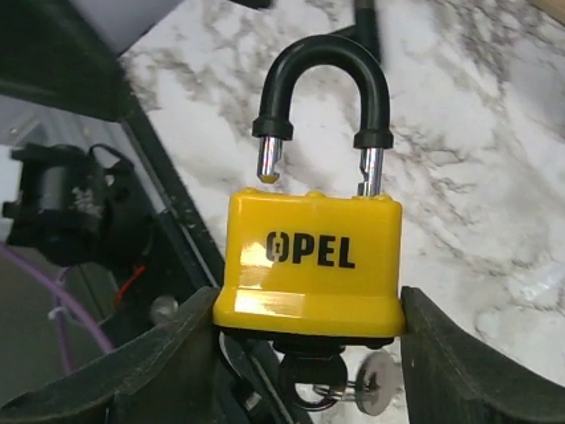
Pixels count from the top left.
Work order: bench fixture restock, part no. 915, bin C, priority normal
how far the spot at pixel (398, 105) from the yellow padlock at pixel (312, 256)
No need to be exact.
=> 373 millimeters
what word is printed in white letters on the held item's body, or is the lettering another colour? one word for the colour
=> Black
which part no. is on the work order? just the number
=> 915
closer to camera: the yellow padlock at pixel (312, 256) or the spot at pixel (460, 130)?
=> the yellow padlock at pixel (312, 256)
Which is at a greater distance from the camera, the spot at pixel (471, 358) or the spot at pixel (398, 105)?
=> the spot at pixel (398, 105)
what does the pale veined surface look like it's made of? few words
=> marble or marble-look material
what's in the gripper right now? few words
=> a yellow padlock
